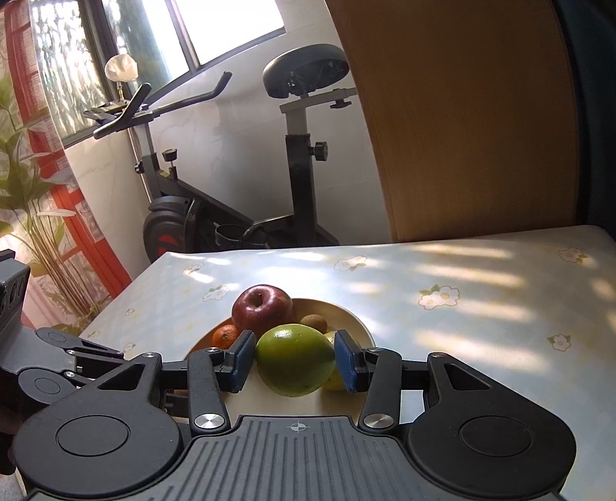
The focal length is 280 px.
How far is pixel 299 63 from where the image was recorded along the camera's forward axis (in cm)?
48.4

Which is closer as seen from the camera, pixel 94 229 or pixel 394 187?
pixel 394 187

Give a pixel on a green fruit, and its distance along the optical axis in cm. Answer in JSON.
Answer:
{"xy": [295, 360], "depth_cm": 12.6}

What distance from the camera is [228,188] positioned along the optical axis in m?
1.207

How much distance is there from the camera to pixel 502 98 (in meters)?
0.237

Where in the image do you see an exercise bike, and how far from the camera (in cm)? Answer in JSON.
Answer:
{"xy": [220, 209], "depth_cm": 91.2}

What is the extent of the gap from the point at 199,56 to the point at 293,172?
869mm

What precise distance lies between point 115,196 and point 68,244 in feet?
1.785

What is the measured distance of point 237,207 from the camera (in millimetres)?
1248

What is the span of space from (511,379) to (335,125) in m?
0.937

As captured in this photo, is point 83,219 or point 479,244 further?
point 83,219

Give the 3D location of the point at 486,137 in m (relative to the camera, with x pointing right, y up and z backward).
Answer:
(0.242, 0.168, -0.279)

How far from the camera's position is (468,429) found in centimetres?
4.8

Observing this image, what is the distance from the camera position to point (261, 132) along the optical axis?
1.009 metres

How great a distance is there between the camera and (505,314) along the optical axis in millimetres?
218

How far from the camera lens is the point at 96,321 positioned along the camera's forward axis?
1.588 feet

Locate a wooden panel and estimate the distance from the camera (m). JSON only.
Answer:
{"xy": [462, 135], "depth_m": 0.292}

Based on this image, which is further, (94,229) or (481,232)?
(94,229)

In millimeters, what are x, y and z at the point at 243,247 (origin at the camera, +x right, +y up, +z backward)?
(-130, 54, -706)

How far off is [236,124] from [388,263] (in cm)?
94.5
